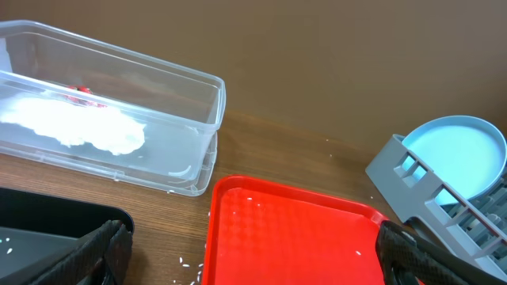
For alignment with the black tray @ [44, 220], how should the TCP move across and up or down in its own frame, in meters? 0.19 meters left and 0.10 meters down.
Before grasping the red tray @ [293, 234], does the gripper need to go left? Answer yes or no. no
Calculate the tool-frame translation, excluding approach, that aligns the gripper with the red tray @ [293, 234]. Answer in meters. 0.05 meters right and 0.19 meters down.
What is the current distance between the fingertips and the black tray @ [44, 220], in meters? approx 0.24 meters
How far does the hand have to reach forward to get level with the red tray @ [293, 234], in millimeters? Roughly 182 millimeters.
